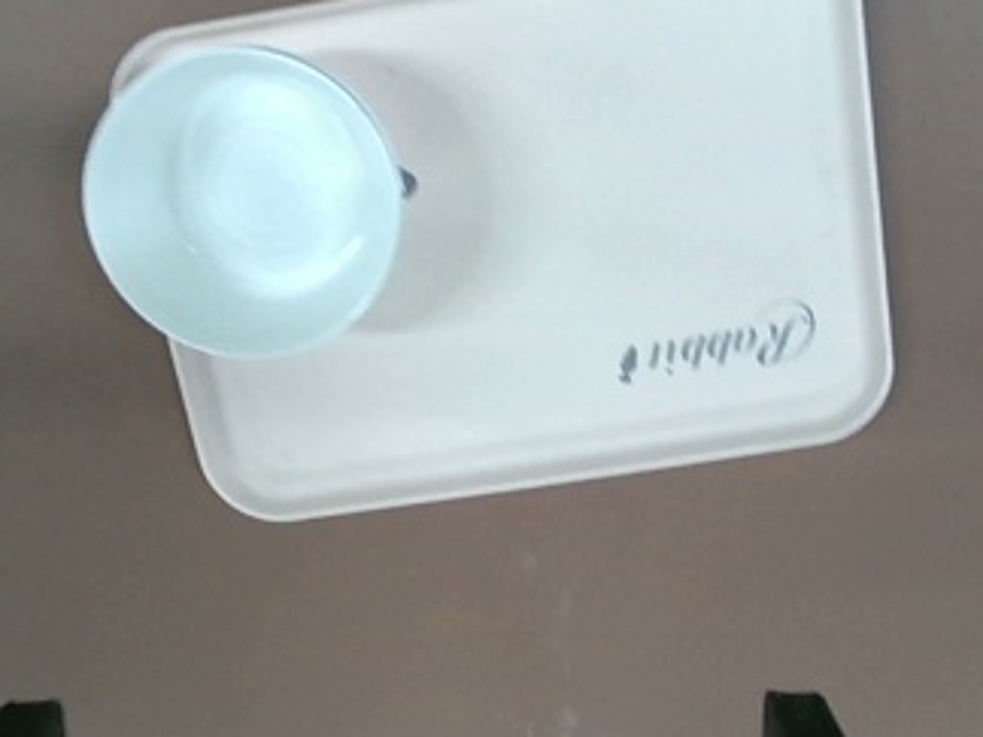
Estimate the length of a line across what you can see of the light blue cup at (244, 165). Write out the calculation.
Physical span: about 11.8 cm
Edges: (244, 50), (244, 356)
Span in pixels = 356 - 50 = 306 px
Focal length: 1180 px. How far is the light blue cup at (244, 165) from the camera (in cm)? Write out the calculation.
Depth = focal length * physical span / span in pixels = 1180 * 11.8 / 306 = 45.5 cm
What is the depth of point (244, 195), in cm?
48.0
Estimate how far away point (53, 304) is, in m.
0.514
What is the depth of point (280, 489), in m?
0.533
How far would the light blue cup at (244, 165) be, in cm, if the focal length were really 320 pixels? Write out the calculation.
Depth = focal length * physical span / span in pixels = 320 * 11.8 / 306 = 12.3 cm
